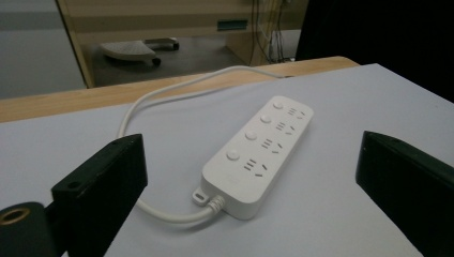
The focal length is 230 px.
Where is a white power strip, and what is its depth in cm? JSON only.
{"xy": [243, 168], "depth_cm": 24.9}
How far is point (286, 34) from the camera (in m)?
1.807
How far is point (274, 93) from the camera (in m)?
0.429
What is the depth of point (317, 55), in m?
1.412
